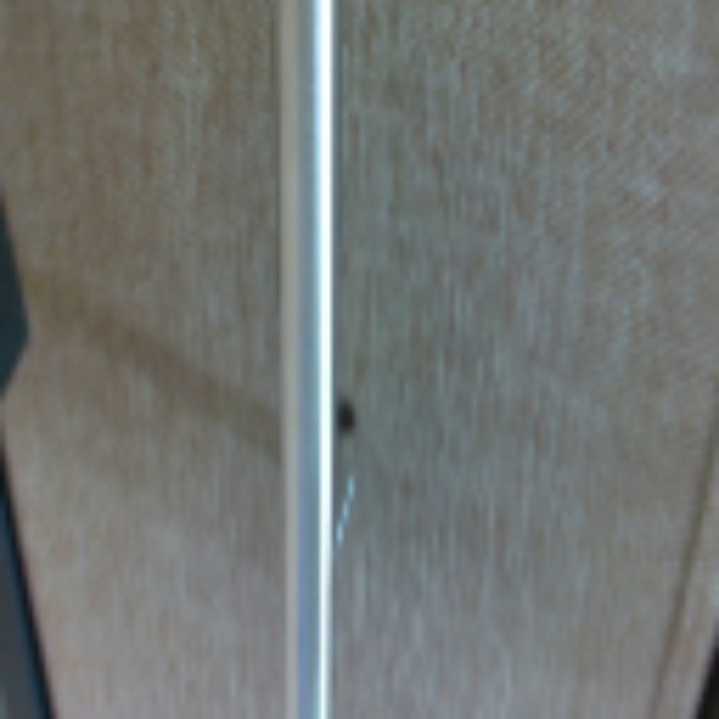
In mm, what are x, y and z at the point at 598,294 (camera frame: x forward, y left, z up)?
(141, -48, 10)

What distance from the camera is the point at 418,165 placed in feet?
0.461

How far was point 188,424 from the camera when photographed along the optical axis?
0.572ft

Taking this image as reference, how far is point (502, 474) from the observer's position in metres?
0.159

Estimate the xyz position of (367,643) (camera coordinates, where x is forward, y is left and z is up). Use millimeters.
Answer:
(184, -2, -57)

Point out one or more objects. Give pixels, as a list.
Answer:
- thin silver bottom drawer handle (317,283)

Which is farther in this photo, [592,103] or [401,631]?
[401,631]

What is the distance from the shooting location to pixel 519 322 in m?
0.147

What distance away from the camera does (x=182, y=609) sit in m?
0.195

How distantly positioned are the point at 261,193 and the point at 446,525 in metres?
0.073

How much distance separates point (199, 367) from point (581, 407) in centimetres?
8.9

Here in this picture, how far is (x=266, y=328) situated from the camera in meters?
0.161

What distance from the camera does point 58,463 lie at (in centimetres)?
18.8

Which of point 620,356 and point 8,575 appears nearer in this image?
point 620,356

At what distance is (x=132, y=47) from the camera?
0.146 m

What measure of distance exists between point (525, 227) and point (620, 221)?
18mm

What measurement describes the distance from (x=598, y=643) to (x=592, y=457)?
3.9cm

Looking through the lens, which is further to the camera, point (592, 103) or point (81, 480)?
point (81, 480)
